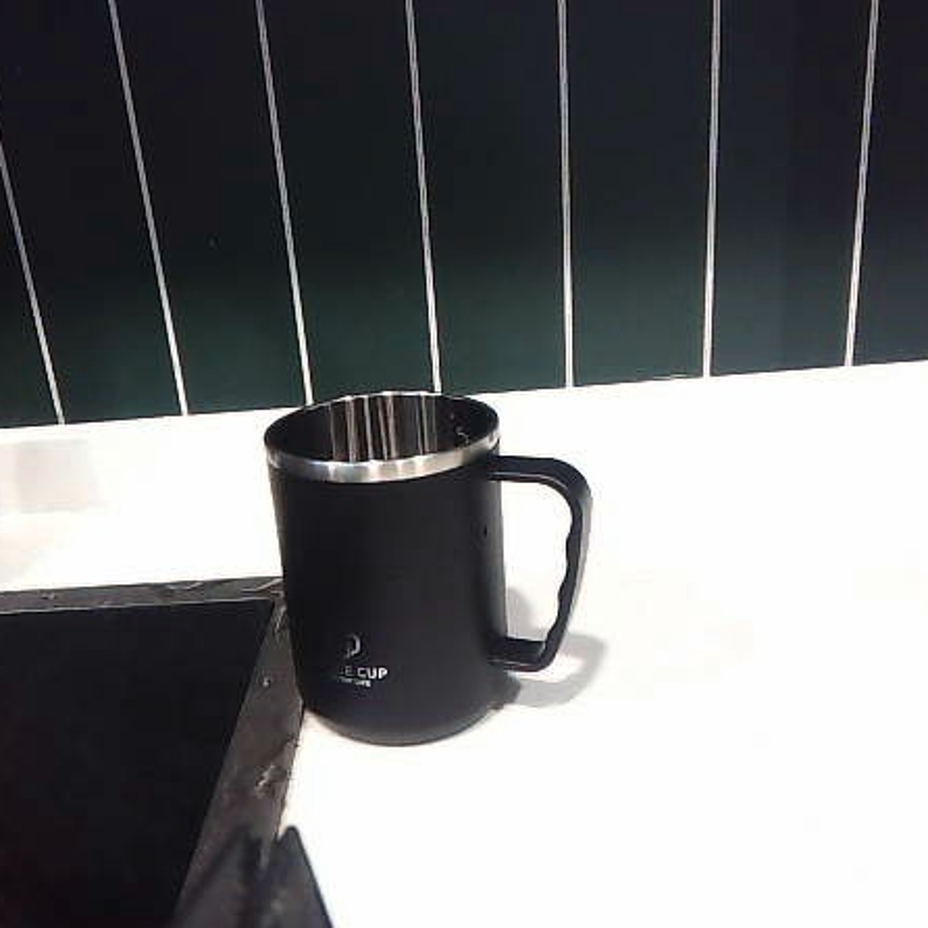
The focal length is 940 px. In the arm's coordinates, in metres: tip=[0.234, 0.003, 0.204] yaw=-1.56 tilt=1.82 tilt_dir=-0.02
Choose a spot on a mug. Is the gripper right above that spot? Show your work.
Mug: at (398, 569)
Where the gripper would land: below the picture
Error right in the picture ≈ 0.011 m
Error up in the picture ≈ 0.218 m
Picture right, in the arm's axes = (cos(yaw), sin(yaw)) = (cos(-1.56), sin(-1.56)) = (0.011, -1.000)
Picture up, in the arm's axes = (-sin(yaw), cos(yaw)) = (1.000, 0.011)
Move = error right × picture right + error up × picture up = 0.011 × (0.011, -1.000) + 0.218 × (1.000, 0.011) = (0.218, -0.009) m
Target = tip + move = (0.234, 0.003) + (0.218, -0.009) = (0.452, -0.006) m
Distance to move = √(0.218² + (-0.009)²) = 0.218 m
Lined up (within 0.02 m)? 0.218 ≥ 0.02, so no
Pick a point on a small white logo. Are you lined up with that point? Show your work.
Small white logo: at (354, 662)
Where the gripper would land: below the picture
Error right in the picture ≈ -0.007 m
Error up in the picture ≈ 0.219 m
Picture right, in the arm's axes = (cos(yaw), sin(yaw)) = (cos(-1.56), sin(-1.56)) = (0.011, -1.000)
Picture up, in the arm's axes = (-sin(yaw), cos(yaw)) = (1.000, 0.011)
Move = error right × picture right + error up × picture up = -0.007 × (0.011, -1.000) + 0.219 × (1.000, 0.011) = (0.219, 0.009) m
Target = tip + move = (0.234, 0.003) + (0.219, 0.009) = (0.453, 0.012) m
Distance to move = √(0.219² + 0.009²) = 0.219 m
Lined up (within 0.02 m)? 0.219 ≥ 0.02, so no
